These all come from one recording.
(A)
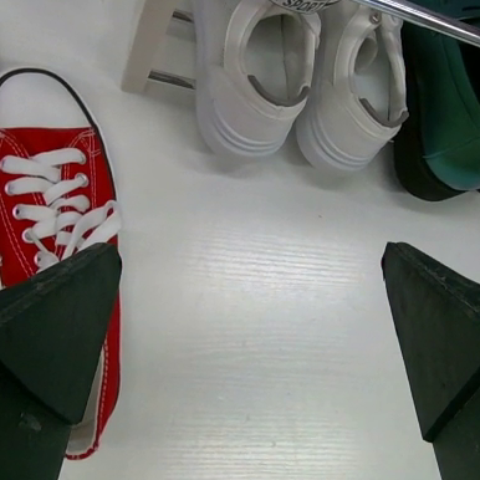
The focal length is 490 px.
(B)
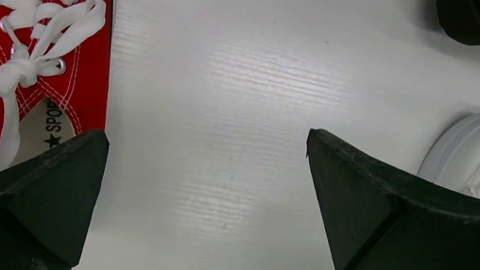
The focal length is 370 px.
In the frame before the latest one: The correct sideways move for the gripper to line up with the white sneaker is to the right.
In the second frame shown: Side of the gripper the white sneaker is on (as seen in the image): right
